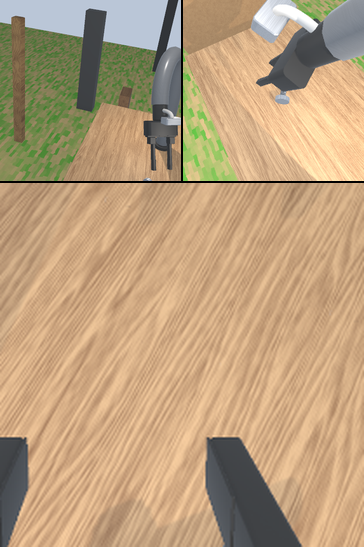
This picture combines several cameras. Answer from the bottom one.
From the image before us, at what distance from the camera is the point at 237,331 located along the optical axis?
1.192ft

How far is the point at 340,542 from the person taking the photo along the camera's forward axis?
12.92 inches

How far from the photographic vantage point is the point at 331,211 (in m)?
0.410

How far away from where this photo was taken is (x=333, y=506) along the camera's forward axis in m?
0.335
